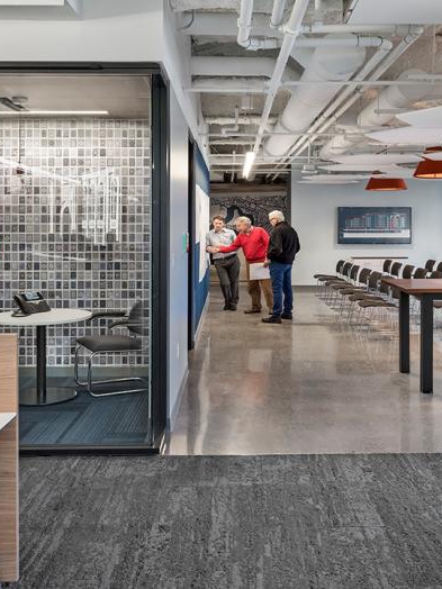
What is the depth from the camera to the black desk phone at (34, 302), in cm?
550.0
